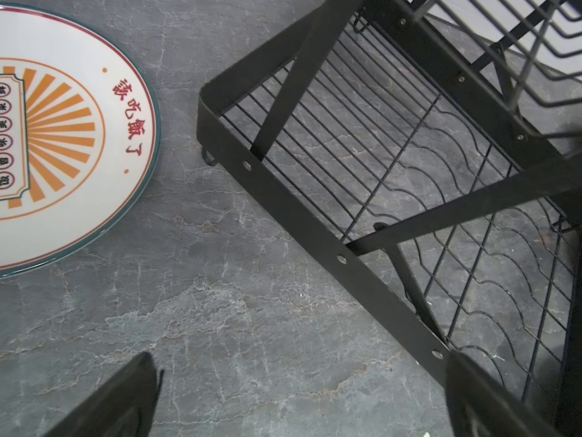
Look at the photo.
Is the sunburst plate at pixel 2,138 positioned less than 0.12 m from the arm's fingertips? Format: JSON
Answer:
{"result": false}
